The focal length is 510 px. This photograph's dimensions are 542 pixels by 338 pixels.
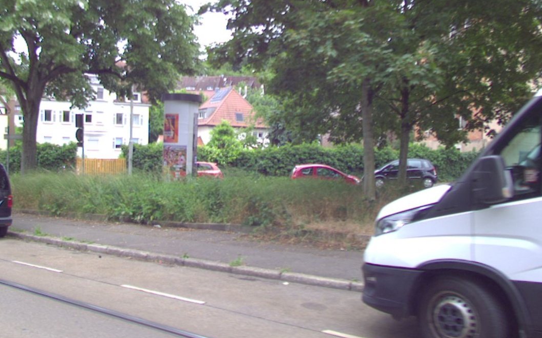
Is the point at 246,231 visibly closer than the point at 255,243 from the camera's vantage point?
No

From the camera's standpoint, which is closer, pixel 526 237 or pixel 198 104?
pixel 526 237

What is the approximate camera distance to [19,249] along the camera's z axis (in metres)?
10.00

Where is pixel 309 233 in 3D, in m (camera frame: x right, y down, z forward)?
(0.69, 1.16, 9.77)

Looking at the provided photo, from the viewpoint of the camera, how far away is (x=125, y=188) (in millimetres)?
13354

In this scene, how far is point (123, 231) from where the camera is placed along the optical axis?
11.8m

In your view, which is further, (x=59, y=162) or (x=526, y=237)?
(x=59, y=162)

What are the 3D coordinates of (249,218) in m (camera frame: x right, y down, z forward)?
(-0.47, 1.03, 10.90)

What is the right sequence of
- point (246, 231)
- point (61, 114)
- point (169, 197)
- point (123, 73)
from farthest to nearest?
point (61, 114) > point (123, 73) > point (169, 197) > point (246, 231)

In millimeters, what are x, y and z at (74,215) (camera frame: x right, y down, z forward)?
(-5524, 1286, 13883)

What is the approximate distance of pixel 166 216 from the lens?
472 inches

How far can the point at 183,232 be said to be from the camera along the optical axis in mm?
11327

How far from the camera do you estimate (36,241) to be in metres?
11.2

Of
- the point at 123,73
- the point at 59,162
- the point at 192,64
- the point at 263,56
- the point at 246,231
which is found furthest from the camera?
the point at 59,162

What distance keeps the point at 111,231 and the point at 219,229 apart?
2862 millimetres

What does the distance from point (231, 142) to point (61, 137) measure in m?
35.0

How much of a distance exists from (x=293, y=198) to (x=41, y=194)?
30.2 ft

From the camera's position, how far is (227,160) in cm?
3236

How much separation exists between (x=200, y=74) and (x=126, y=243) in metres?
12.1

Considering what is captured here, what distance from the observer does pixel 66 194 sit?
14.3 meters

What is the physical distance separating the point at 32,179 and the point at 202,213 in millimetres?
7390

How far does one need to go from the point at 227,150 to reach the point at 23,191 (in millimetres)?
17889

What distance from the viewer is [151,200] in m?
12.5
